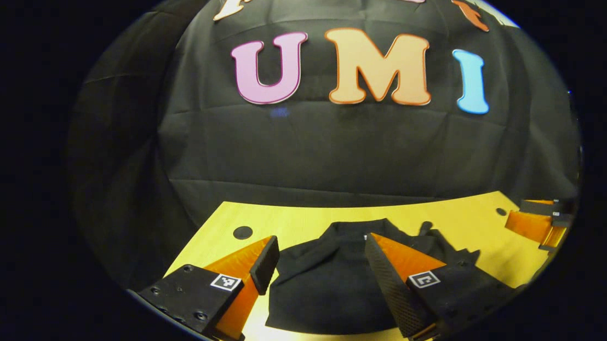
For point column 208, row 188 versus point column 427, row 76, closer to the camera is point column 427, row 76.
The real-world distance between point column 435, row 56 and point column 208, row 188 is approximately 102.2 cm.
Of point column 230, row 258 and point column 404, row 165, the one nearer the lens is point column 230, row 258.
